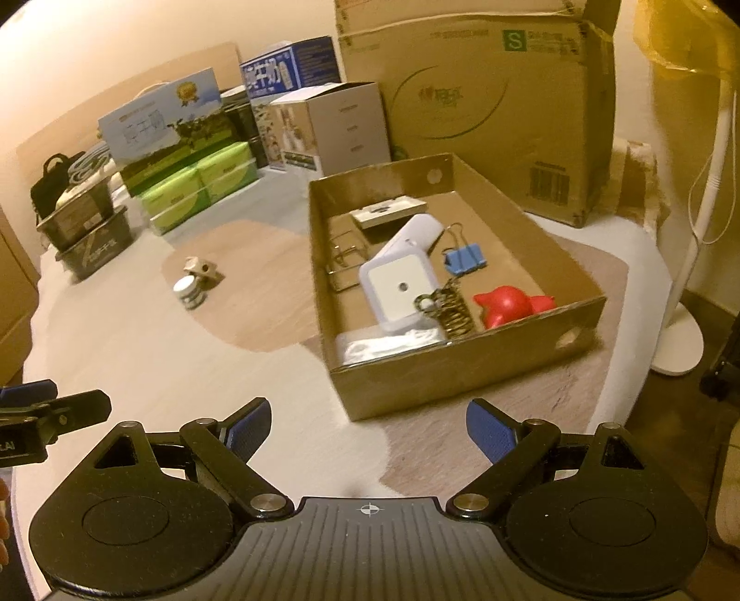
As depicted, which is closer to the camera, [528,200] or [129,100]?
[528,200]

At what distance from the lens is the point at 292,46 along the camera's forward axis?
444 mm

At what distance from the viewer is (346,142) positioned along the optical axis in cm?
47.1

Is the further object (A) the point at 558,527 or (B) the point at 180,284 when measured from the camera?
(B) the point at 180,284

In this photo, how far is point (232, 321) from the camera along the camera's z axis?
370 mm

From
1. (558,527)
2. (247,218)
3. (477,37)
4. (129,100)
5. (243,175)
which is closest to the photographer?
(558,527)

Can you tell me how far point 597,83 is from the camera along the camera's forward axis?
282mm

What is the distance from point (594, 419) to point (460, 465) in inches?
4.39

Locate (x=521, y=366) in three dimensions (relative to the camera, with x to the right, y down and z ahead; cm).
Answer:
(11.7, 3.6, 24.8)

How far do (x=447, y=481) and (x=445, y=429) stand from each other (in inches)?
1.64

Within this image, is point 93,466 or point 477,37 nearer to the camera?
point 93,466

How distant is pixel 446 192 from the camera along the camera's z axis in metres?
0.493

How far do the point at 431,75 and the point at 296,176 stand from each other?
11.08 inches

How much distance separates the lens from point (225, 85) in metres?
1.481

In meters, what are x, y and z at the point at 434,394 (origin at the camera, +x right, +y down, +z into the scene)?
(0.048, 0.055, 0.250)

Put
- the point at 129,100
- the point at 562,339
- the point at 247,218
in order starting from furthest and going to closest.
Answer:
the point at 129,100 > the point at 247,218 > the point at 562,339

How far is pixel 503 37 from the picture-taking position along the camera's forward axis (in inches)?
11.03

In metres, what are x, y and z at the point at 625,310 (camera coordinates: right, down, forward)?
(0.260, -0.010, 0.280)

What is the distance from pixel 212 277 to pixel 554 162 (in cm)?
46.2

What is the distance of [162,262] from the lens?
1.704 ft

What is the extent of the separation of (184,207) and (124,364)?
0.400 metres

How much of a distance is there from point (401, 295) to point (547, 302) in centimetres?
12.6

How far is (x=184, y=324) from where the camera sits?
382 mm
